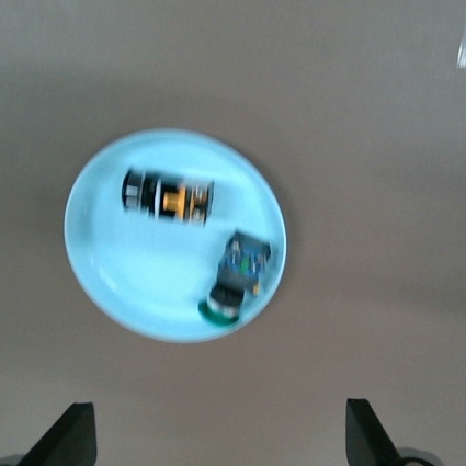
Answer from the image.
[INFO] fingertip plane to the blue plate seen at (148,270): 21.9 centimetres
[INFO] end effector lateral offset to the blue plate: Left: 8.1 centimetres
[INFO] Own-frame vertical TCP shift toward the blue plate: Up
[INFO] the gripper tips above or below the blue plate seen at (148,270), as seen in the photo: Below
